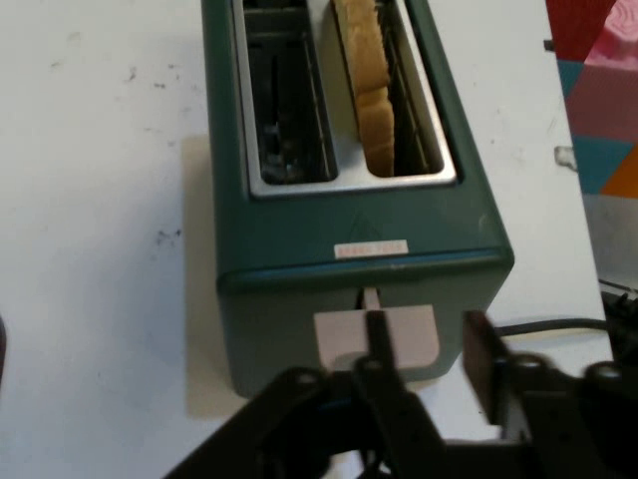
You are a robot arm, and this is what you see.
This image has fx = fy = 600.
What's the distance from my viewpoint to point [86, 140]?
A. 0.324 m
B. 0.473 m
B
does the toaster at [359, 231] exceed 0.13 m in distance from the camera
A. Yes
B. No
A
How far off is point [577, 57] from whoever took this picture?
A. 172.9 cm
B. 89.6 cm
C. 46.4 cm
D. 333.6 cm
B
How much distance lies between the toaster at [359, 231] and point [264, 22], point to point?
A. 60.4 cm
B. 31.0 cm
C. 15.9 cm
C
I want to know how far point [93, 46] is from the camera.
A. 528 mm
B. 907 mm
A
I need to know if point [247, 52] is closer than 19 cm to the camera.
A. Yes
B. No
B
